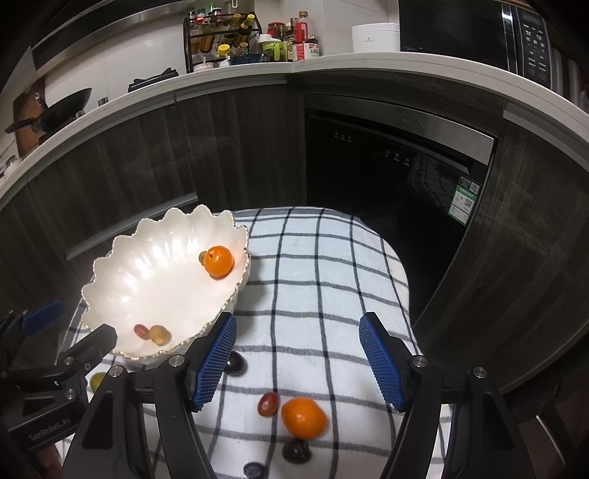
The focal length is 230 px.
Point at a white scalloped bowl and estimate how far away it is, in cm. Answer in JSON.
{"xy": [122, 287], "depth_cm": 29.7}
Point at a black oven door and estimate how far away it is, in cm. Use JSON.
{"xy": [387, 177], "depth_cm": 48.1}
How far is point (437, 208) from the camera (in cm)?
38.6
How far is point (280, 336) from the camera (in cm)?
26.3
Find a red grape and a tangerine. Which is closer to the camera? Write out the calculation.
Red grape: pixel (268, 404), depth ≈ 18.8 cm
Tangerine: pixel (218, 261), depth ≈ 31.0 cm
Compare the depths: 18.8 < 31.0
Closer: red grape
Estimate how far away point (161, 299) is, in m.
0.302
